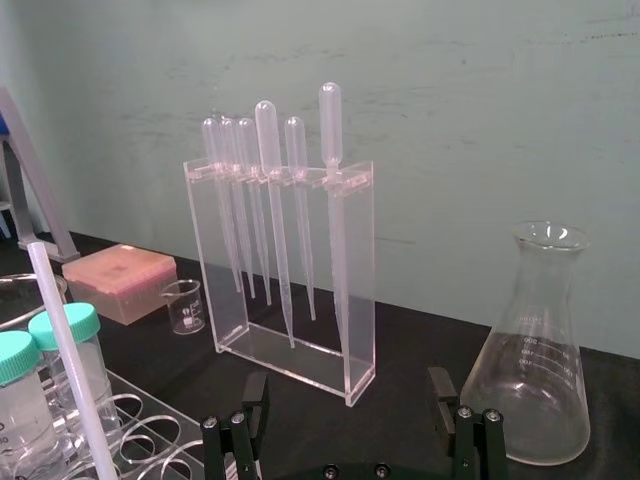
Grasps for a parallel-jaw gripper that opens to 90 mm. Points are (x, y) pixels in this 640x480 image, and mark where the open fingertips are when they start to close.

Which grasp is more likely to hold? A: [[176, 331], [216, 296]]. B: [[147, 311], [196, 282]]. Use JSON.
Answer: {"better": "A", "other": "misses"}

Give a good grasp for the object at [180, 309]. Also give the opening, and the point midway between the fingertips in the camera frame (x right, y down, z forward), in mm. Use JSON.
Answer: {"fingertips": [[157, 319], [214, 303]], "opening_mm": 62, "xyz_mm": [-153, 73, 438]}

